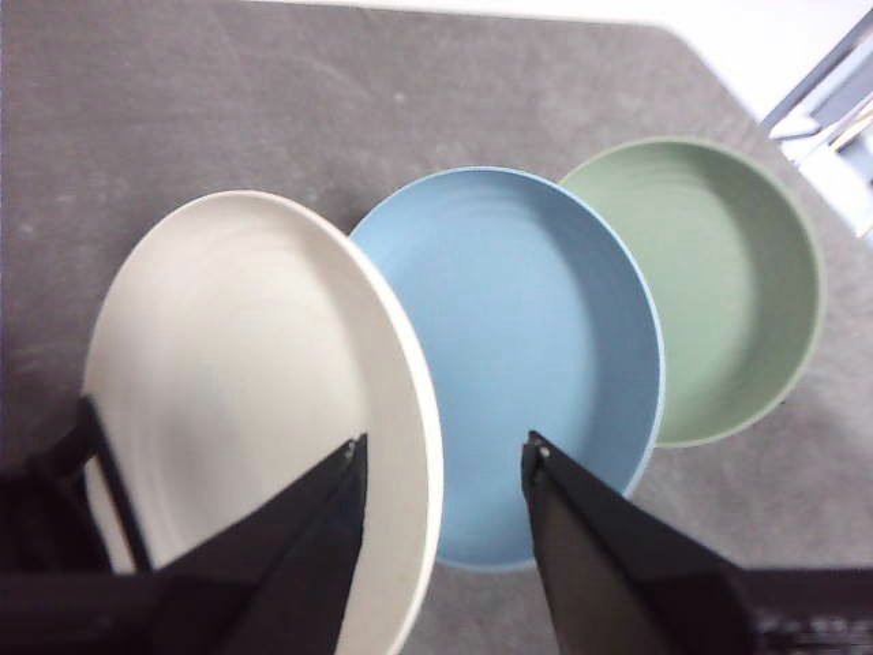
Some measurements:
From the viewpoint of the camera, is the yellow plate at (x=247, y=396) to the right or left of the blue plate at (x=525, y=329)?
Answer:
left
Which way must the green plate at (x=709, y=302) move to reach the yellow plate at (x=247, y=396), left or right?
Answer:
left
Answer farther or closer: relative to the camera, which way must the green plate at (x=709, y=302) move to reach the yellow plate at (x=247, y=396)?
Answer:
closer
